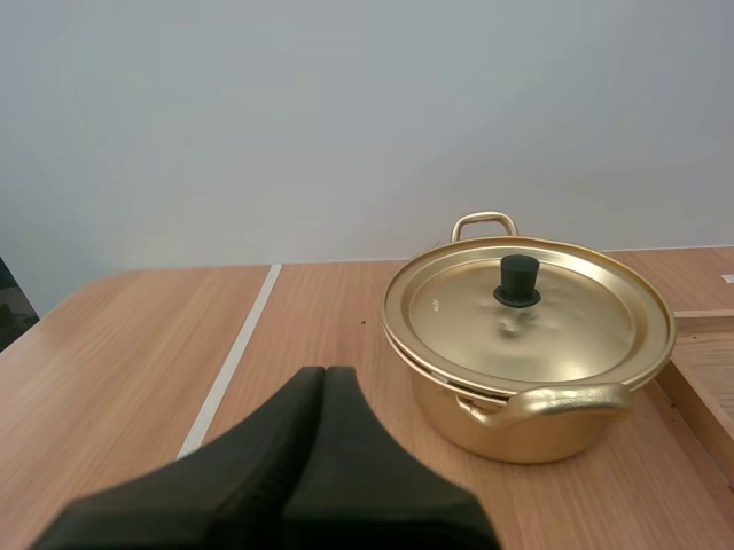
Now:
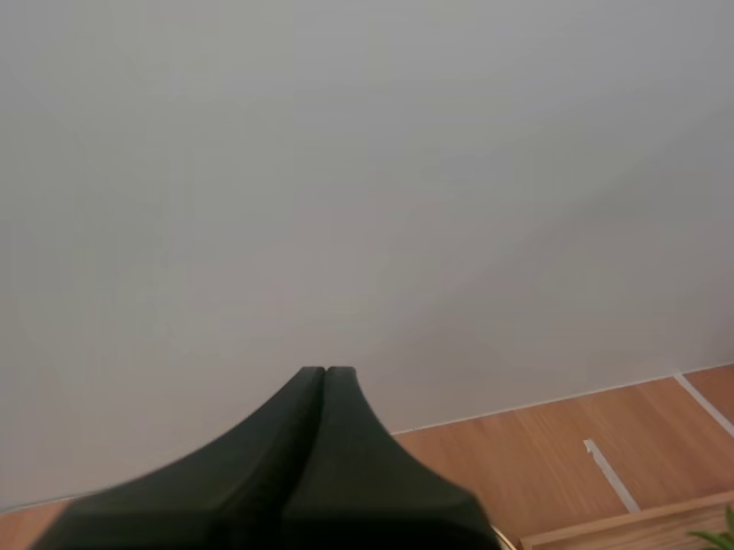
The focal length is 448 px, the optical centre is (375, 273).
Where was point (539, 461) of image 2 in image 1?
[661, 284]
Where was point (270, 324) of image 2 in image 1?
[380, 59]
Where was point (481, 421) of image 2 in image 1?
hidden
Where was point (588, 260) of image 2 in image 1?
out of view
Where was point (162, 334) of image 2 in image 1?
[281, 54]
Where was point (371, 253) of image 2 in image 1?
out of view
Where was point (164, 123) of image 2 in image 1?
out of view
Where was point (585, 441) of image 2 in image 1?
[724, 276]
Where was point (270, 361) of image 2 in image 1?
[374, 113]
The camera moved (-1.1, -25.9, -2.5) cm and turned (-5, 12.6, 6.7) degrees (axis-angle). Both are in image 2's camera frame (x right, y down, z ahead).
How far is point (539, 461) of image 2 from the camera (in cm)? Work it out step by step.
Match in image 1: (661, 284)
Lens distortion: small
Corrected for the turn = (661, 284) rotated by (5, -12.6, -6.7) degrees = (536, 221)
Shift in y = 221 - 461 = -240 px
Pixels from centre = 221 - 273 = -52 px
Depth = (focal length * move down - pixels from centre * move ahead) / shift = (448 * (-25.9) - (-52) * (-2.5)) / (-240) = (-11603.2 - 130) / (-240) = -11733.2 / (-240) = 48.9 cm
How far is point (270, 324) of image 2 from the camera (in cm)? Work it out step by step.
Match in image 1: (380, 59)
Lens distortion: small
Corrected for the turn = (380, 59) rotated by (5, -12.6, -6.7) degrees = (248, 8)
Shift in y = 8 - 324 = -316 px
Pixels from centre = 8 - 273 = -265 px
Depth = (focal length * move down - pixels from centre * move ahead) / shift = (448 * (-25.9) - (-265) * (-2.5)) / (-316) = (-11603.2 - 662.5) / (-316) = -12265.7 / (-316) = 38.8 cm
